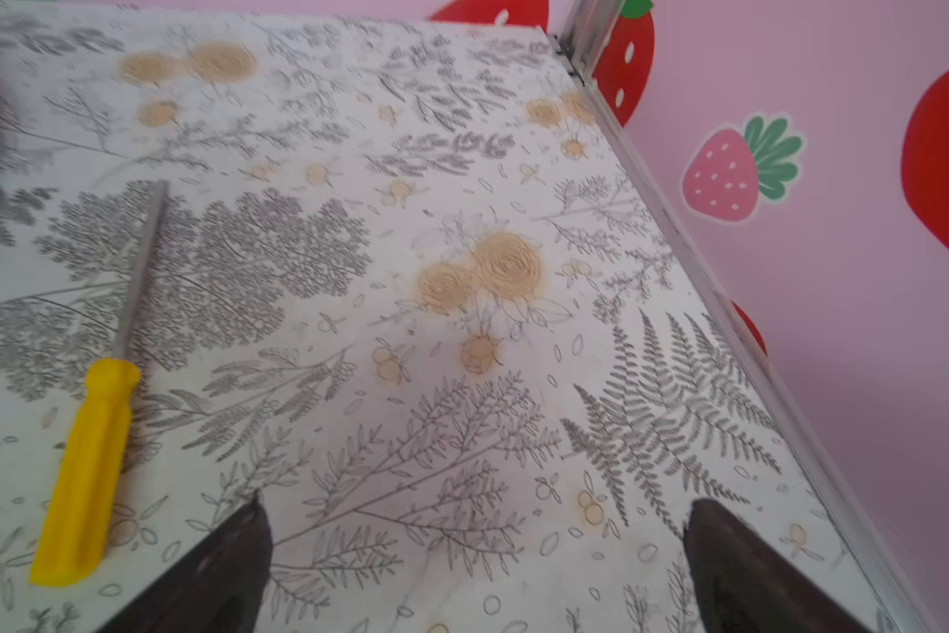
the yellow-handled screwdriver @ column 84, row 473 horizontal side vs hand	left
gripper advance to level with the yellow-handled screwdriver @ column 84, row 473	0.044 metres
